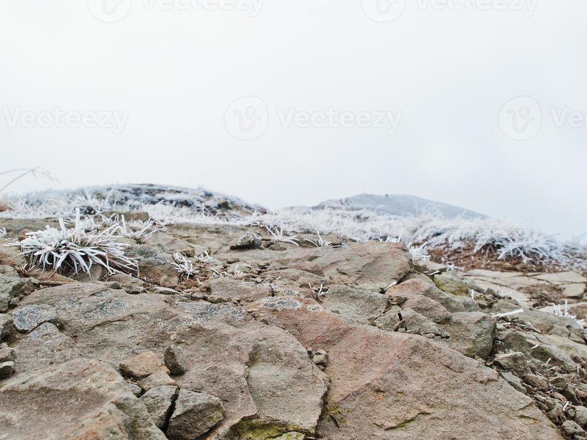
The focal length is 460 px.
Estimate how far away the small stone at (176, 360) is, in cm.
75.9
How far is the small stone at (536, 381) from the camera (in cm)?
90.5
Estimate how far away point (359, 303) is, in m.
1.09
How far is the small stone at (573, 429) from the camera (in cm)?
79.0
